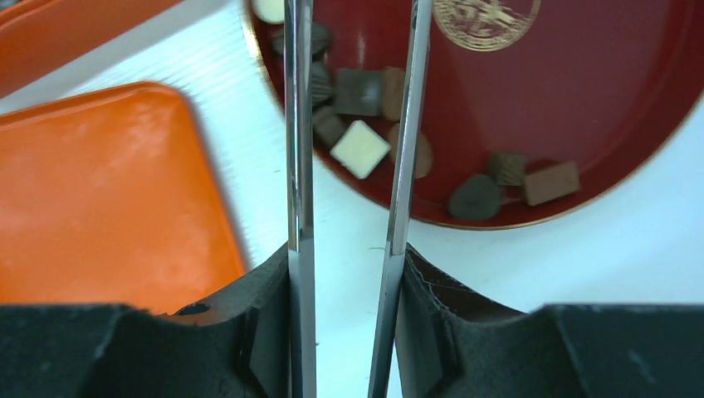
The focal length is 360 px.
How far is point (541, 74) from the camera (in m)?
0.239
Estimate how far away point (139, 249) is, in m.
0.247
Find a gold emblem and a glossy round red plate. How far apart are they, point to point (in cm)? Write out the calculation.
Gold emblem: at (482, 25), depth ≈ 23.1 cm
Glossy round red plate: at (565, 79), depth ≈ 24.1 cm
Difference across the image ≈ 6.8 cm
Depth difference = 24.1 - 23.1 = 1.0 cm
Straight-line distance = √(difference across the image² + depth difference²) = √(6.8² + 1.0²) = 6.9 cm
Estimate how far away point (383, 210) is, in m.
0.254
